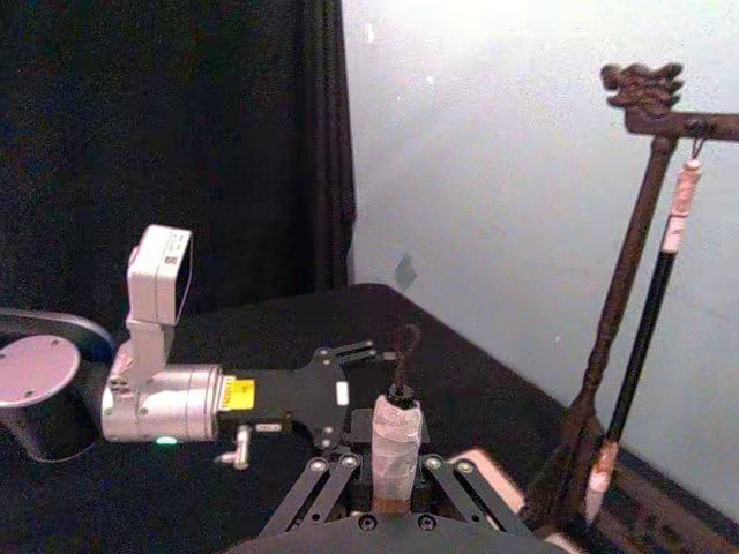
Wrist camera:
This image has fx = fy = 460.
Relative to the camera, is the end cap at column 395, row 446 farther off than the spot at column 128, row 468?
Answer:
Nope
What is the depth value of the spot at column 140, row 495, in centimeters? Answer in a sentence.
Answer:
From the viewpoint of this photo, the spot at column 140, row 495 is 42.3 centimeters away.
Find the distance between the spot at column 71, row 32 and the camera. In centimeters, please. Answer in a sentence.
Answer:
Relative to the camera, the spot at column 71, row 32 sits at a depth of 66.5 centimeters.
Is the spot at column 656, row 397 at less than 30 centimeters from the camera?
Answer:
Nope
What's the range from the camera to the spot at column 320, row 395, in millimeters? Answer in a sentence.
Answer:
The spot at column 320, row 395 sits 348 millimeters from the camera.
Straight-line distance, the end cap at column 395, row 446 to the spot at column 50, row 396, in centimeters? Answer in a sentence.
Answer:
The 3D distance between the end cap at column 395, row 446 and the spot at column 50, row 396 comes to 26.5 centimeters.
